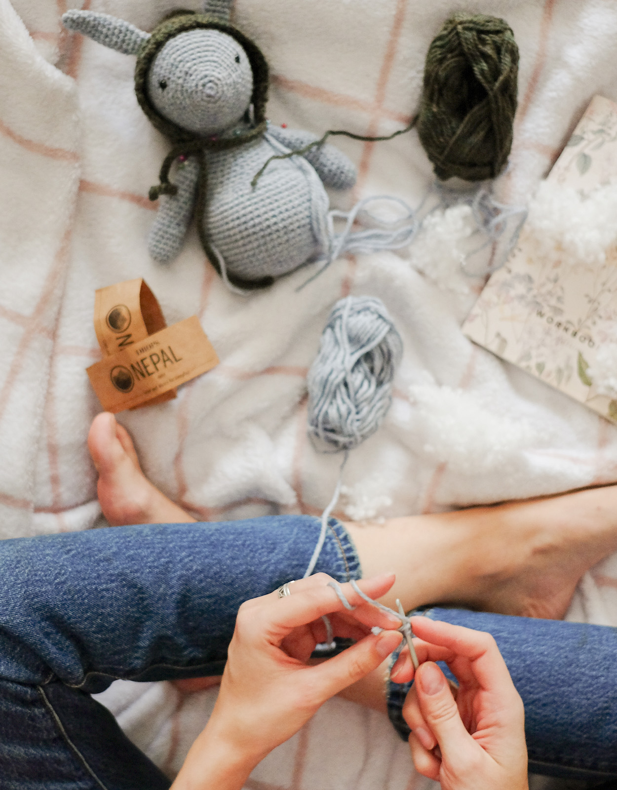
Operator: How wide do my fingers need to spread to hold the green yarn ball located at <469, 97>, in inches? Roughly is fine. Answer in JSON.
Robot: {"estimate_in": 3}
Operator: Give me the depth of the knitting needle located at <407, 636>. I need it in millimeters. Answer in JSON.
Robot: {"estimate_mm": 536}
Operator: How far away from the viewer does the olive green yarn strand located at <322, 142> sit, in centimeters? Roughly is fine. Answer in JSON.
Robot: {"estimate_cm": 68}
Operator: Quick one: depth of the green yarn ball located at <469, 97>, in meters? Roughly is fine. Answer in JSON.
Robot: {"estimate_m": 0.65}
